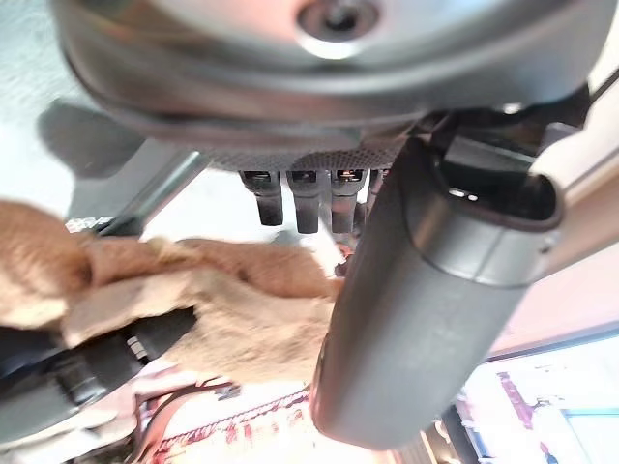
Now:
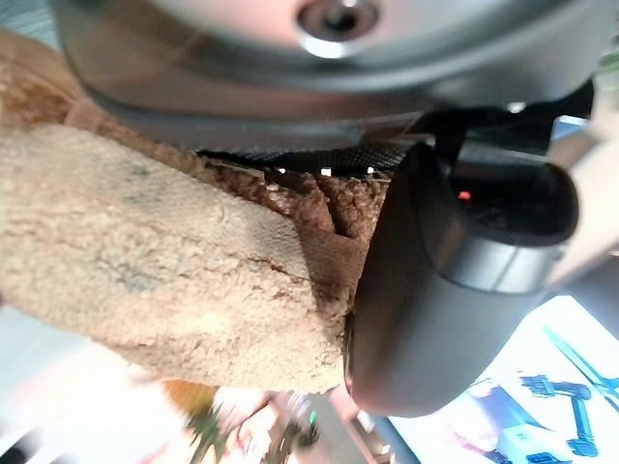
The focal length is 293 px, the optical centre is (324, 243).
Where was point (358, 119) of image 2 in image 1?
on the gripper
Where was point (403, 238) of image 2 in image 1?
on the gripper
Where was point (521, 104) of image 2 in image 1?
on the gripper
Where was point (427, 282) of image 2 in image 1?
on the gripper
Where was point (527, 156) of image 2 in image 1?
on the gripper
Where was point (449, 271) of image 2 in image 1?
on the gripper
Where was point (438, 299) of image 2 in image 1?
on the gripper
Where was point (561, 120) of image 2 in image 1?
on the gripper
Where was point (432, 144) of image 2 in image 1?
on the gripper
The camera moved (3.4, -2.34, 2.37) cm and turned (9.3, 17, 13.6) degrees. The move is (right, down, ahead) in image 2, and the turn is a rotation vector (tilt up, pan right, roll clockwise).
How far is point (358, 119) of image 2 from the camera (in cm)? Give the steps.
Same point in image 1: it moves with the camera, so can't triangulate
Depth by eye ≈ 6.0 cm
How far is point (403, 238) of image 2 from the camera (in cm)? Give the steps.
Same point in image 1: it moves with the camera, so can't triangulate
Depth by eye ≈ 6.5 cm
